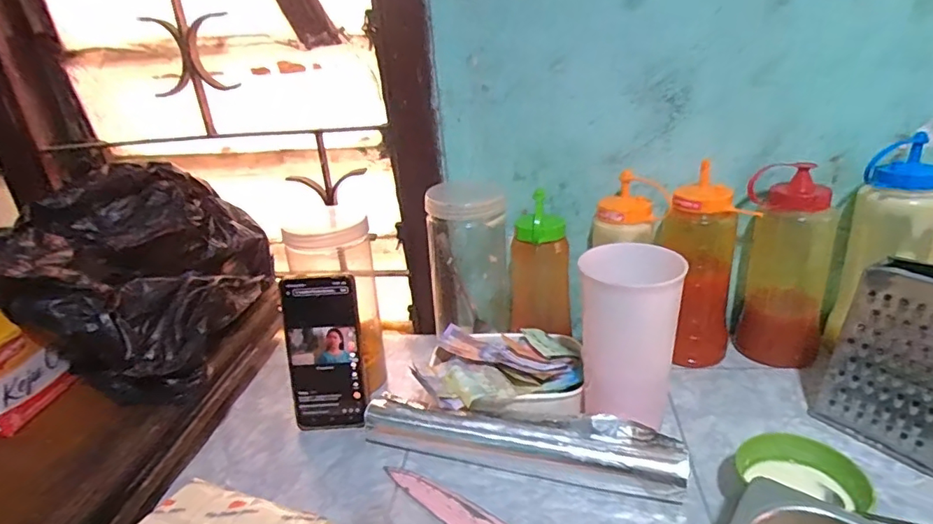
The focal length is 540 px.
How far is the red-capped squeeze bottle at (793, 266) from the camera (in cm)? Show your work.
Endpoints: (797, 162), (778, 367)
Actual span: about 23.1 cm
Span in the image = sqrt((797 - 778)^2 + (367 - 162)^2) = 206 px
Distance = focal length * actual span / span in the image = 540 * 23.1 / 206 = 60.6 cm
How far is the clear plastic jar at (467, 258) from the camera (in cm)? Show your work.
Endpoints: (467, 181), (475, 333)
Actual span: about 18.4 cm
Span in the image = sqrt((475 - 467)^2 + (333 - 181)^2) = 152 px
Distance = focal length * actual span / span in the image = 540 * 18.4 / 152 = 65.4 cm
